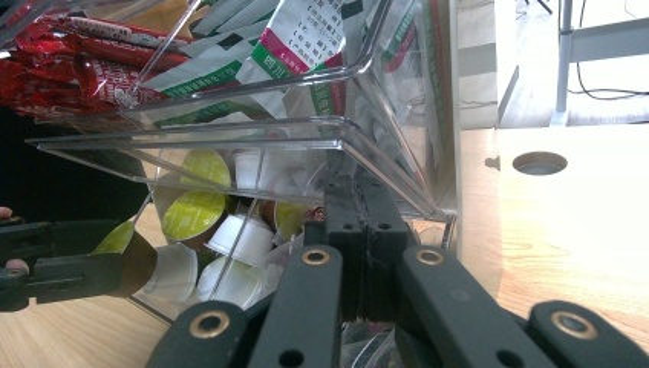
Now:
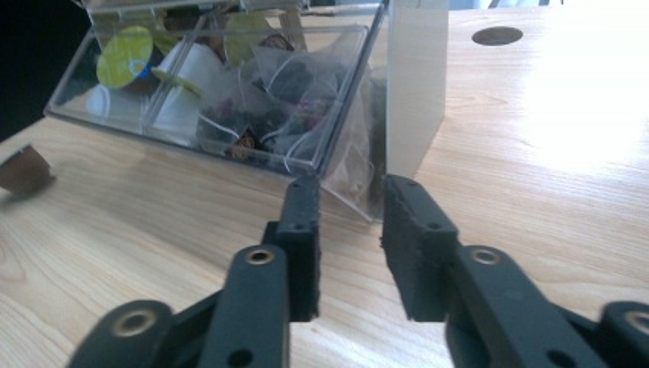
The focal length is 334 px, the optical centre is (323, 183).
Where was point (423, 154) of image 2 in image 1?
hidden
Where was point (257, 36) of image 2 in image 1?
[307, 206]
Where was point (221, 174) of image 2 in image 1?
hidden
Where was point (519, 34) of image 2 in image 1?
[563, 161]
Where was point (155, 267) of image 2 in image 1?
out of view
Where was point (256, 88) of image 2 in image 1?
hidden
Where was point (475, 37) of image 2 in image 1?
[515, 161]
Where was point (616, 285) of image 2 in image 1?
out of view
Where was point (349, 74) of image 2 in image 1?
hidden
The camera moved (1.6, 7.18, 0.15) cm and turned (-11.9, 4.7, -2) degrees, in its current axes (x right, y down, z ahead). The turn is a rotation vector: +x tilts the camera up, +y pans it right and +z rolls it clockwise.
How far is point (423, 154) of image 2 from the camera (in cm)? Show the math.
Same point in image 1: hidden, so can't triangulate
Depth ≈ 24.4 cm
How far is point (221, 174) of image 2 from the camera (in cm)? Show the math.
Same point in image 1: hidden, so can't triangulate
Depth ≈ 28.6 cm
